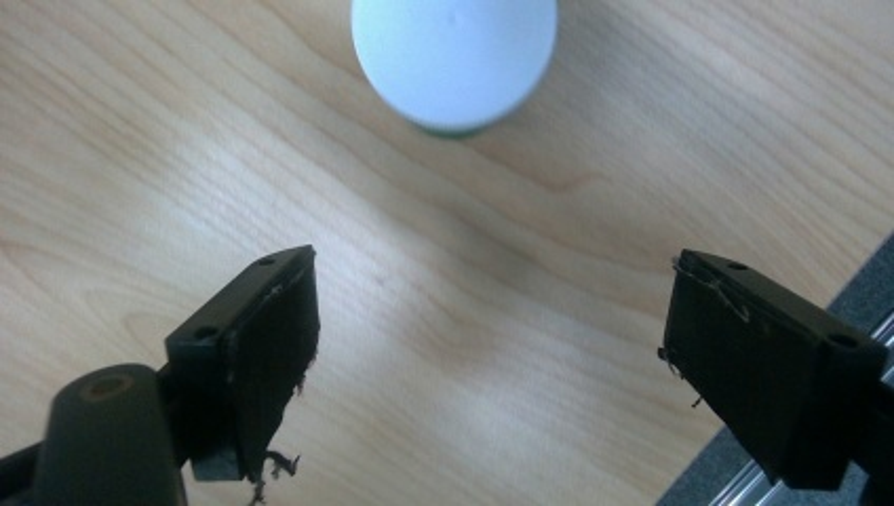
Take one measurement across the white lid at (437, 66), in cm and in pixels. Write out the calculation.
Real size: about 3.9 cm
Endpoints: (363, 66), (547, 66)
Size in pixels = 547 - 363 = 184 px
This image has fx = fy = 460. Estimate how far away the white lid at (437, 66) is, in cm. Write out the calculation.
Depth = focal length * real size / size in pixels = 460 * 3.9 / 184 = 9.8 cm
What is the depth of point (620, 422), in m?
0.164
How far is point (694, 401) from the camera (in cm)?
16.2
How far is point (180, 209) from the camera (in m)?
0.148
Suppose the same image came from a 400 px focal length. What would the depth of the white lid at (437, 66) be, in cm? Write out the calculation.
Depth = focal length * real size / size in pixels = 400 * 3.9 / 184 = 8.5 cm
